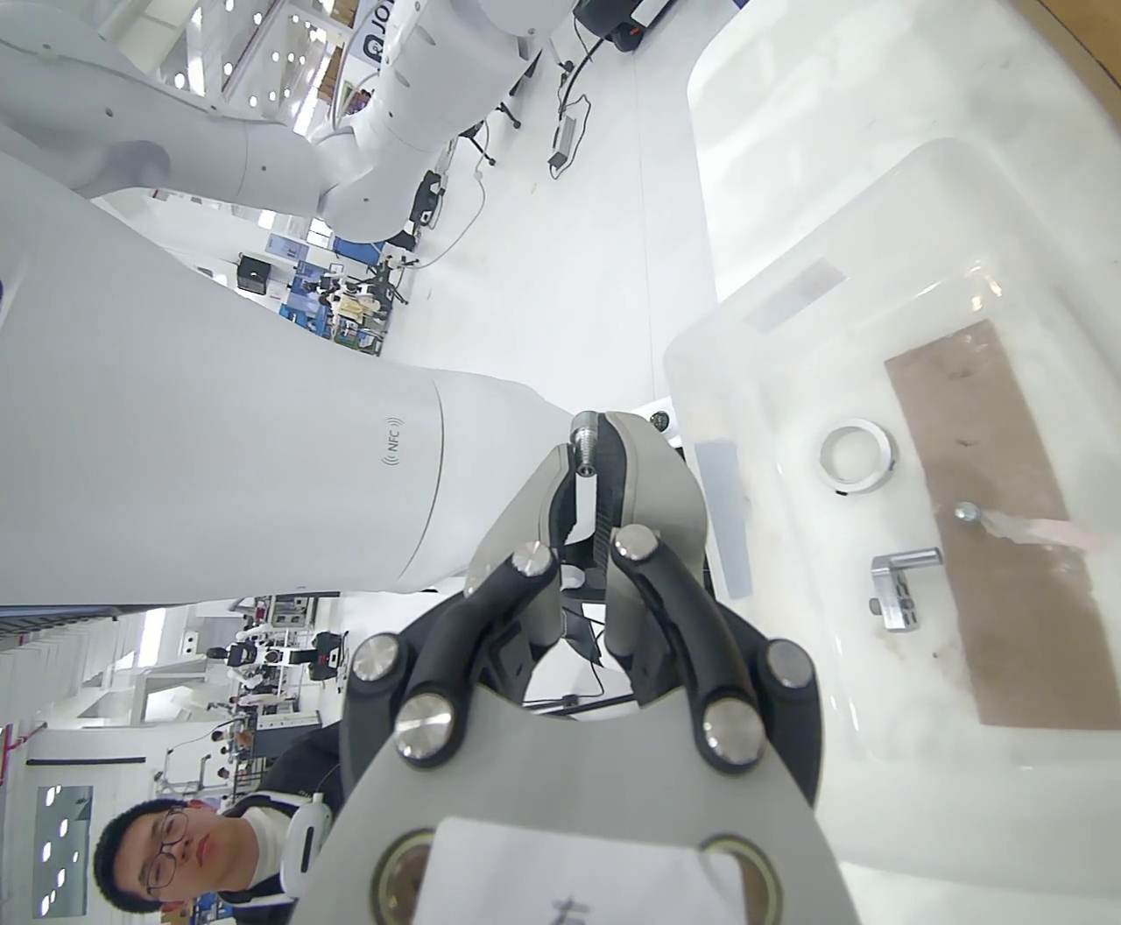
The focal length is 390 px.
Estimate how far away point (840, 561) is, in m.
0.264
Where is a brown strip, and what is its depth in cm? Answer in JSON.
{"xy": [1004, 608], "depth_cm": 20.2}
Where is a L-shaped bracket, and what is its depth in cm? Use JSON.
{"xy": [898, 582], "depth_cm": 23.7}
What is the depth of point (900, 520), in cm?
24.3
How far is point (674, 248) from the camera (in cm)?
145.5
